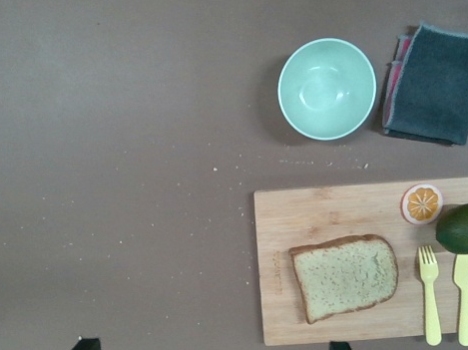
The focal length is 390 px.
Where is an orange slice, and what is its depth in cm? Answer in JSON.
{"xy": [422, 203], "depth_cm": 53.7}
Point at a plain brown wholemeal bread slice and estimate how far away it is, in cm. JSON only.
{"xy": [346, 273], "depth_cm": 54.7}
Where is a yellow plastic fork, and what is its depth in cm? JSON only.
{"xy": [428, 268], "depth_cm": 54.9}
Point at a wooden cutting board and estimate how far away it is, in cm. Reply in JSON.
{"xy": [295, 217], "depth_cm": 54.8}
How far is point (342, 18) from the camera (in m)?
0.507
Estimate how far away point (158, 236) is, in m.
0.568
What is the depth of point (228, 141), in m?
0.540
